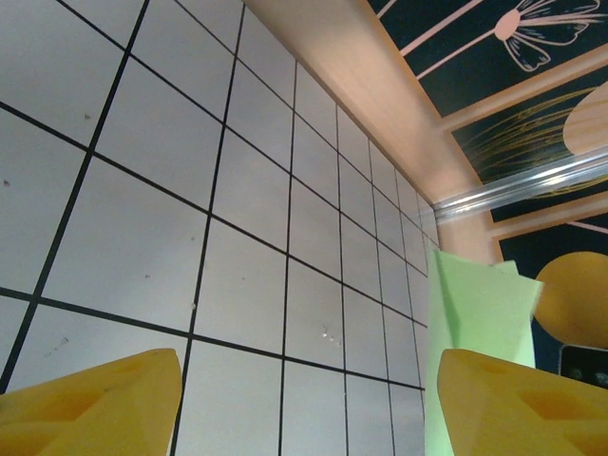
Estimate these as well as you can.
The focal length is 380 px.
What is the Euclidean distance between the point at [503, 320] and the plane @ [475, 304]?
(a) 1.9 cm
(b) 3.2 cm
(a) 1.9 cm
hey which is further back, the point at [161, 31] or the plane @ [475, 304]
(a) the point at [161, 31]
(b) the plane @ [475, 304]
(a) the point at [161, 31]
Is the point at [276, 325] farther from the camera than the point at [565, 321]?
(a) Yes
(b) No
(b) No
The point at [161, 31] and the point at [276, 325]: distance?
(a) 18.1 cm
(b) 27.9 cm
(b) 27.9 cm
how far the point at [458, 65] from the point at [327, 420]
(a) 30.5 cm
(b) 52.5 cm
(b) 52.5 cm
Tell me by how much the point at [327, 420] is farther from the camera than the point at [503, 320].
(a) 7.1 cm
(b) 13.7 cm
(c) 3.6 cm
(b) 13.7 cm
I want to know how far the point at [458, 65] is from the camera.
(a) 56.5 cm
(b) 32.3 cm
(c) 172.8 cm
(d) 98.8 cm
(a) 56.5 cm
